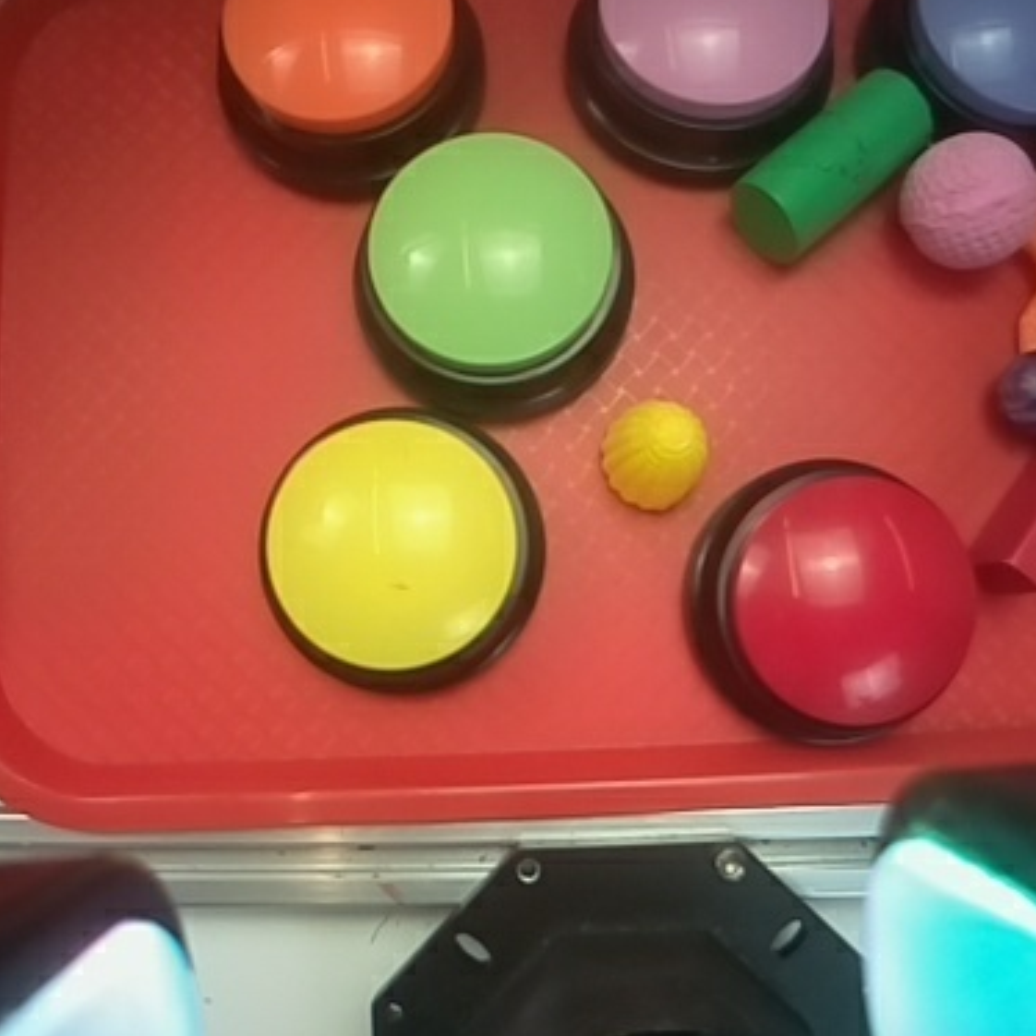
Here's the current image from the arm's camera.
If I drag the pink ball straight away from the purple button at pixel 710,15, which way does it move in the image, left or right?
[A] right
[B] left
-> [A]
Which of the two gets the smaller horizontal pixel coordinate, the purple button at pixel 710,15 or the pink ball?
[A] the purple button
[B] the pink ball
-> [A]
Which way would a fan aimed from the blue button at pixel 1017,15 at the green cylinder at pixel 829,167 push the air, right or left as seen by the camera?
[A] left
[B] right
-> [A]
To slide the red tray at pixel 95,688 to the nearest side edge of the photo, which way should it move, left or right?
[A] left
[B] right
-> [A]
Sliding a ruler held flat across the picture from its top edge downward, which of the pink ball or the blue button at pixel 1017,15 does the ruler reach first?
[A] the pink ball
[B] the blue button
-> [B]
